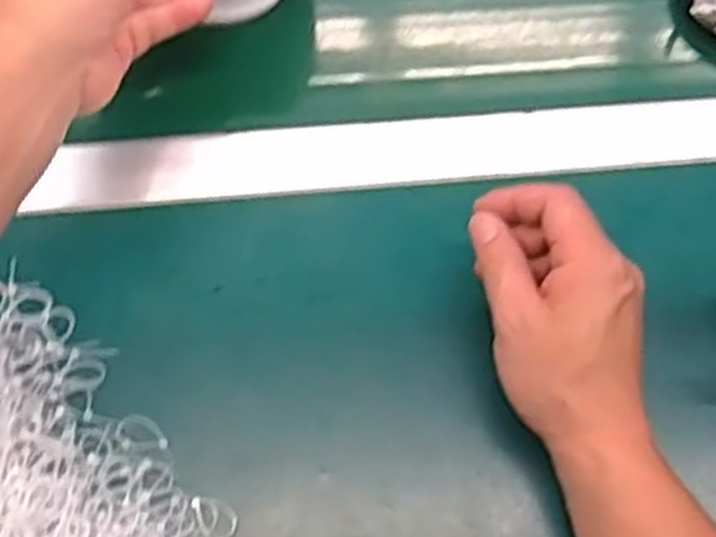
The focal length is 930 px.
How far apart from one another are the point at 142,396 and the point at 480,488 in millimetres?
174

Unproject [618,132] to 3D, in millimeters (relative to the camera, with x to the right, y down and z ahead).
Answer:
(154, -81, 538)

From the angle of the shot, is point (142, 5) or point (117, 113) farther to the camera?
point (117, 113)

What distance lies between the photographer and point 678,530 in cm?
37.9

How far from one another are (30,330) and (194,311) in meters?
0.082

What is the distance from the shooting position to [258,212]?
1.687 feet

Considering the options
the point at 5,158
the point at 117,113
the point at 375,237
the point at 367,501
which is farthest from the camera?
the point at 117,113

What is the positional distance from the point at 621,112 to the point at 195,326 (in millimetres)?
279

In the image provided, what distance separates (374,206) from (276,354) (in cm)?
9.7

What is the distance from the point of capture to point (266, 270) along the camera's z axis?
496 mm

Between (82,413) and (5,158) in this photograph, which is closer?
(5,158)

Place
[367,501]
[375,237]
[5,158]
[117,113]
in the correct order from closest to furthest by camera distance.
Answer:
[5,158] < [367,501] < [375,237] < [117,113]

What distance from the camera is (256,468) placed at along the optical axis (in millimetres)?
455

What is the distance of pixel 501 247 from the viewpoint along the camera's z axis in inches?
17.36

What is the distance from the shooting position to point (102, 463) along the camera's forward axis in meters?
0.449

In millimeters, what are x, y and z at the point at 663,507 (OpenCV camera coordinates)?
(129, 101, 386)

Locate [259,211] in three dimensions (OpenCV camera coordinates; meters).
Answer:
(-0.054, -0.032, 0.515)

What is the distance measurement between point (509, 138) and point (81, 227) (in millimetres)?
249

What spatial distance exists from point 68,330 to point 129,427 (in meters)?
0.063

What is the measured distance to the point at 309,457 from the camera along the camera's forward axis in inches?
17.98

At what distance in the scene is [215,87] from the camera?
614 mm

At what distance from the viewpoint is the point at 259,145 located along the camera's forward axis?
0.561 meters

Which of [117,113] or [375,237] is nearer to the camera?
[375,237]
